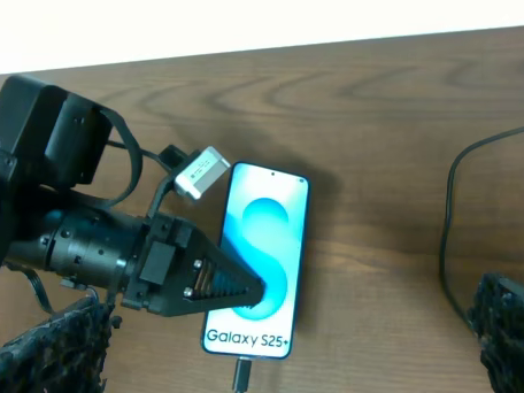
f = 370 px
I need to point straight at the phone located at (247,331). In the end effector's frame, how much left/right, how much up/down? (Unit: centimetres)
Left 2.4 cm, then down 16.2 cm.
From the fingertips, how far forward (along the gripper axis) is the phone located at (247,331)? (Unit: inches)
About 6.0 in.
